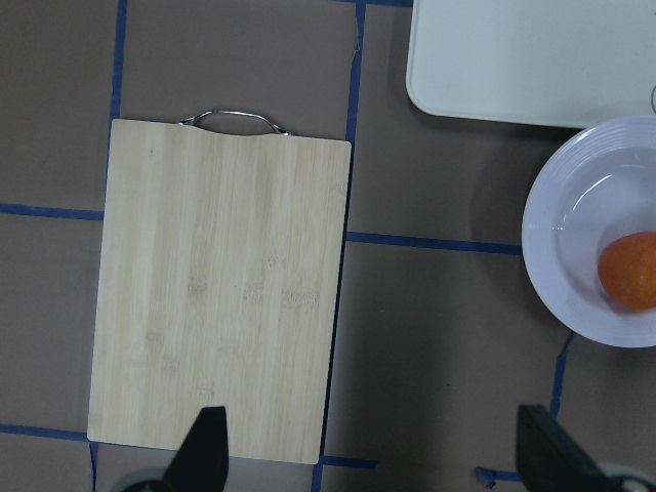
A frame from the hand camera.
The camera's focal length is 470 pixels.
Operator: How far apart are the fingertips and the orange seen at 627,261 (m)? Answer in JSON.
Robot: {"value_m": 0.382}
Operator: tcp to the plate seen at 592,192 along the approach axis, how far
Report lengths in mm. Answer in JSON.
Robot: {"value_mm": 327}
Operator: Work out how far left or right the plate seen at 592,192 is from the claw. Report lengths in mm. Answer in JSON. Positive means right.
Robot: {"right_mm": 252}
